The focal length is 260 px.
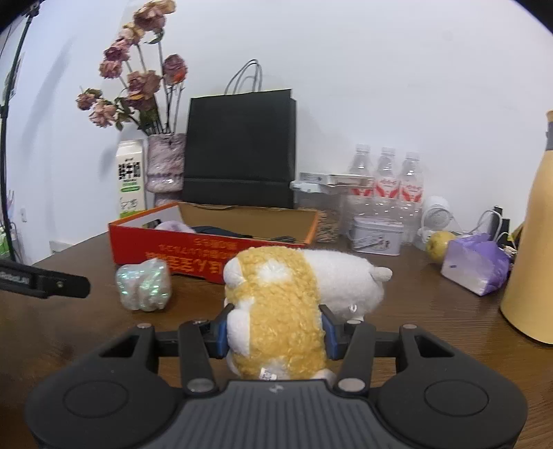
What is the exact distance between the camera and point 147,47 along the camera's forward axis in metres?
0.57

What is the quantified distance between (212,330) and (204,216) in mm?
493

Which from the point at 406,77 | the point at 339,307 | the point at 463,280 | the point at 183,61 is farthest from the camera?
the point at 406,77

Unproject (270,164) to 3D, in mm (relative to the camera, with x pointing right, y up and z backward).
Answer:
(-16, 176, -511)

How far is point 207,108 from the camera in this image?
508 mm

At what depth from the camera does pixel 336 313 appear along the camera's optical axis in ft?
0.51

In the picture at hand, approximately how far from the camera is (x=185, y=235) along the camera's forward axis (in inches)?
12.95

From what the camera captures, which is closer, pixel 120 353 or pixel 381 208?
pixel 120 353

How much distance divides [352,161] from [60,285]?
60.9cm

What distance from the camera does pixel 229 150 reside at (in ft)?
1.72

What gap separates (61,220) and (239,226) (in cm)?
97.6

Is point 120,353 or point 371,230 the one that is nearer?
point 120,353

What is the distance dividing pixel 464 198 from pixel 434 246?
0.25 metres

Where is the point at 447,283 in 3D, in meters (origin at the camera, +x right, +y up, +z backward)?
(0.292, -0.059, -0.369)

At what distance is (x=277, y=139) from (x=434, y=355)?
497 mm

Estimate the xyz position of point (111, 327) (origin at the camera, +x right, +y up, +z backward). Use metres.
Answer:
(-0.182, -0.086, -0.230)

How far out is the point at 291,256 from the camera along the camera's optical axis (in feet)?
0.50

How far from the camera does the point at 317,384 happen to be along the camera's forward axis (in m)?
0.06

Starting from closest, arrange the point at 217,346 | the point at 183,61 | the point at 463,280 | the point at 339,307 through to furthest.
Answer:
the point at 217,346 < the point at 339,307 < the point at 463,280 < the point at 183,61

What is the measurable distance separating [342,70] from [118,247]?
0.63 meters

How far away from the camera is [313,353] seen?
0.11 metres

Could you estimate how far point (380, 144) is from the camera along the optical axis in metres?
0.55

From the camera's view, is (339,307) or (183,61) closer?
(339,307)
